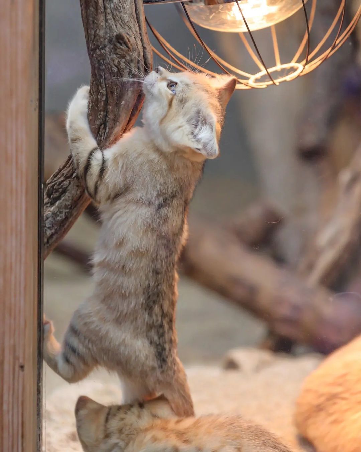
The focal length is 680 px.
[request] Check whether the width of the sand cat kitten seen at column 141, row 236 is under 10 centimeters.
(A) Yes
(B) No
[reply] (A) Yes
[request] Distance of the sand cat kitten seen at column 141, row 236 from the lens?
(A) 61.2 centimeters
(B) 41.6 centimeters
[reply] (A) 61.2 centimeters
